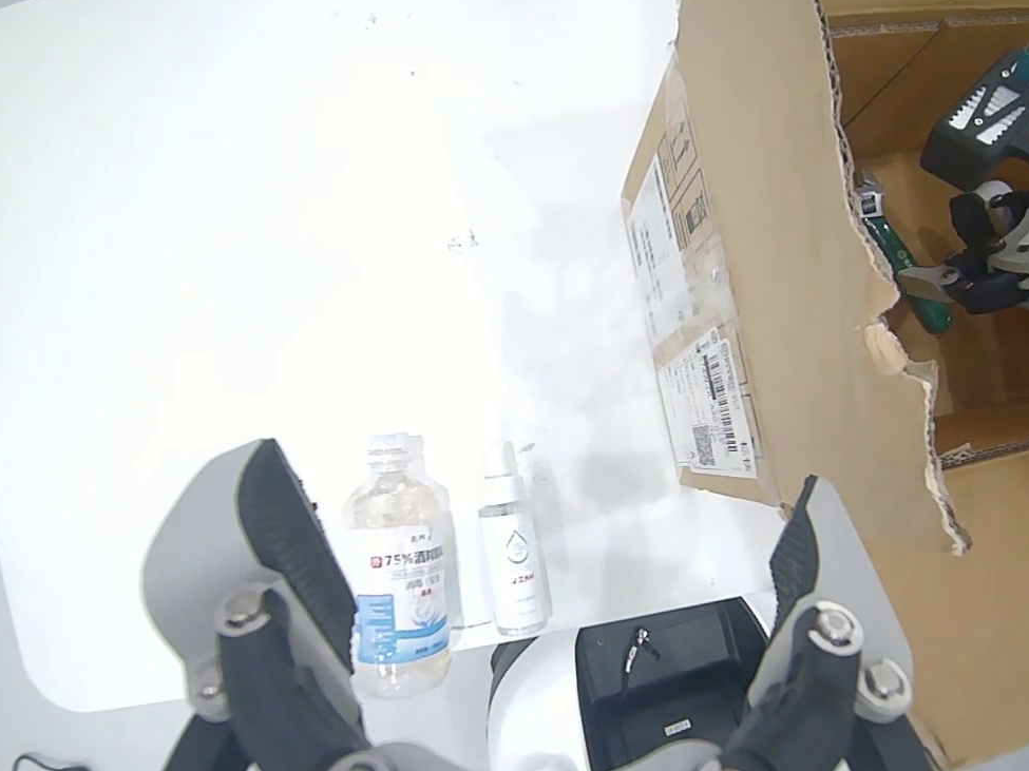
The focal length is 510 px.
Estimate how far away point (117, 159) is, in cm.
37.3
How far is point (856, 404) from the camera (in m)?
0.14
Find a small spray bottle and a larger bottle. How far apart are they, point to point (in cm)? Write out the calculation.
Small spray bottle: pixel (514, 561), depth ≈ 35.9 cm
Larger bottle: pixel (393, 542), depth ≈ 33.2 cm
Offset in the image plane ≈ 8.0 cm
Depth offset = 35.9 − 33.2 = 2.7 cm
Distance = √(offset in the image plane² + depth offset²) = √(8.0² + 2.7²) = 8.4 cm
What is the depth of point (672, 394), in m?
0.36
